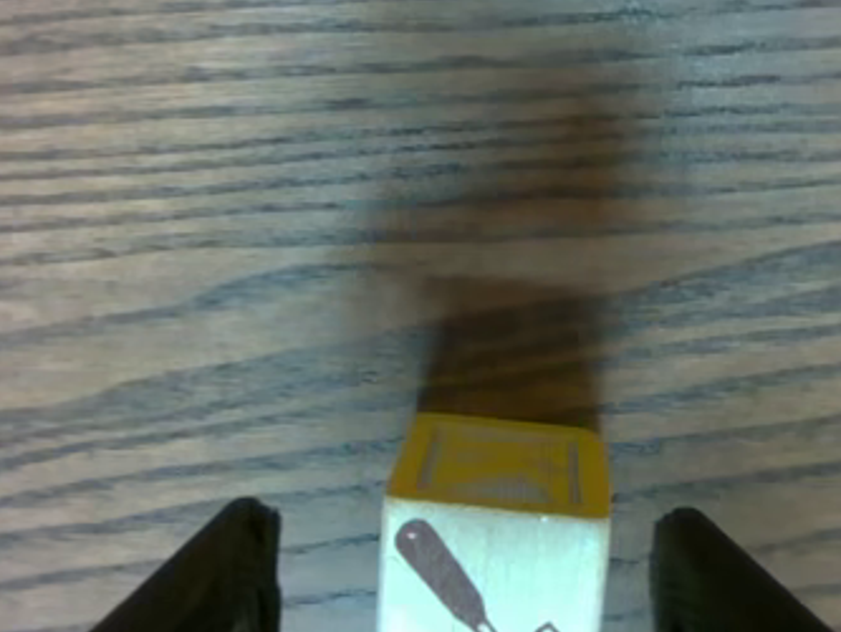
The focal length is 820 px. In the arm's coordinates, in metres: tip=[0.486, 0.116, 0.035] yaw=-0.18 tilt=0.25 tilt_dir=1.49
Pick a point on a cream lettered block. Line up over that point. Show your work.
Cream lettered block: pixel (493, 542)
Going straight down, the gripper lands at: (491, 497)
Gap right in the picture ~ 0.001 m
Gap up in the picture ~ -0.005 m
Picture right, in the arm's axes = (cos(yaw), sin(yaw)) = (cos(-0.18), sin(-0.18)) = (0.984, -0.179)
Picture up, in the arm's axes = (-sin(yaw), cos(yaw)) = (0.179, 0.984)
Move = gap right * picture right + gap up * picture up = 0.001 * (0.984, -0.179) + (-0.005) * (0.179, 0.984) = (0.000, -0.005) m
Target = tip + move = (0.486, 0.116) + (0.000, -0.005) = (0.486, 0.111) m
Distance to move = sqrt(0.000**2 + (-0.005)**2) = 0.005 m
Lined up to begin with (within 0.02 m)? 0.005 < 0.02, so yes
